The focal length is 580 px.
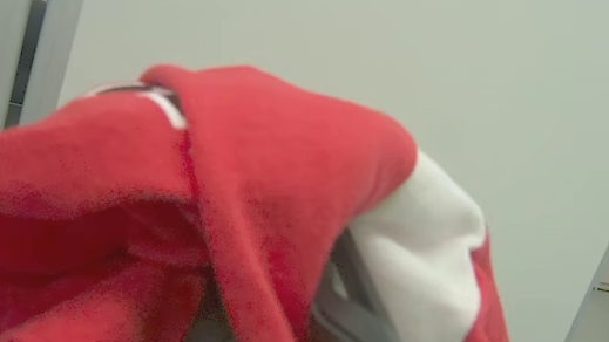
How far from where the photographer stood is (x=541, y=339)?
3.241ft

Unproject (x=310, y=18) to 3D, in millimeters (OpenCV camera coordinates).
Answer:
(7, -194, 751)

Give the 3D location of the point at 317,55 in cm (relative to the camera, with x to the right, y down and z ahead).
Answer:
(1.6, -15.0, 76.5)

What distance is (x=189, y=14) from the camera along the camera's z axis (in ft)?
2.31

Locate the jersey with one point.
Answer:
[86,225]

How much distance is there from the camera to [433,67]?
813 mm

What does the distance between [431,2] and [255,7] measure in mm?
237

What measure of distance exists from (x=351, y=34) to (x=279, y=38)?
9.7cm

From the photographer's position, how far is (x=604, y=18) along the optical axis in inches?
33.62

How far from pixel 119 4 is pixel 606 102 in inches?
28.00

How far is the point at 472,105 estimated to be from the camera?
84.2cm

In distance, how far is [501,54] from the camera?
0.83 m

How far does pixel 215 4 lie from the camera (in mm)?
710

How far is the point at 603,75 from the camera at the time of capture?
2.894 ft

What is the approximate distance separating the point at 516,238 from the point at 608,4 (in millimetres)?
362
